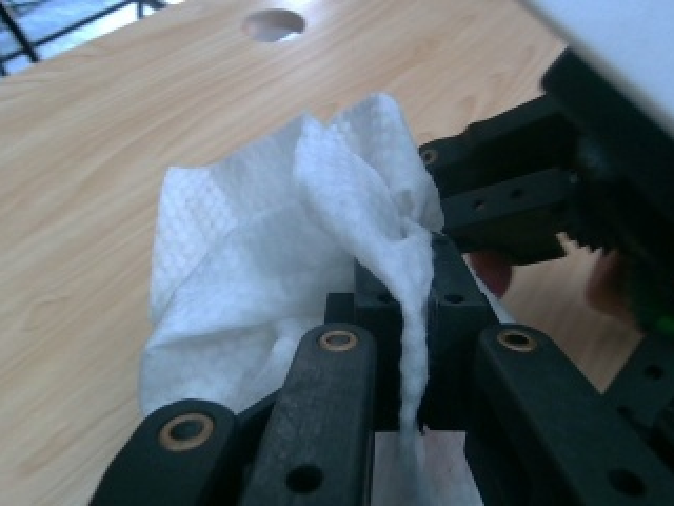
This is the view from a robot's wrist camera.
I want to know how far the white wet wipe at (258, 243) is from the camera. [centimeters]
13cm
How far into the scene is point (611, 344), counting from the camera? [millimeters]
198mm
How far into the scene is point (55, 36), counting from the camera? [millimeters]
1371mm
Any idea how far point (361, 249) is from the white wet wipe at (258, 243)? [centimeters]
5cm
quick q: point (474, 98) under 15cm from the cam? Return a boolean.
false
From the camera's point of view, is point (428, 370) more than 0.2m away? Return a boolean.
false
